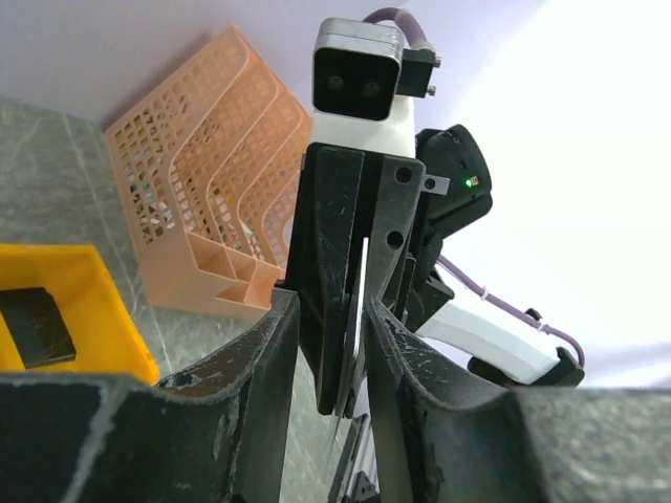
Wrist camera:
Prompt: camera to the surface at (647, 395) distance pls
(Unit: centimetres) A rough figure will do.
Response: 3 cm

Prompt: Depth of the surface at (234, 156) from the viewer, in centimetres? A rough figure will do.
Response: 75 cm

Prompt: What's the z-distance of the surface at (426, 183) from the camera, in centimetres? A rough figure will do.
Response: 22 cm

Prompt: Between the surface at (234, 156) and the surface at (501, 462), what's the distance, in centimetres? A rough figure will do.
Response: 77 cm

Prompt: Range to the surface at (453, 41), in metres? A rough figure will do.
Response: 0.81 m

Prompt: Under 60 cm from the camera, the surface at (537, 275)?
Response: no

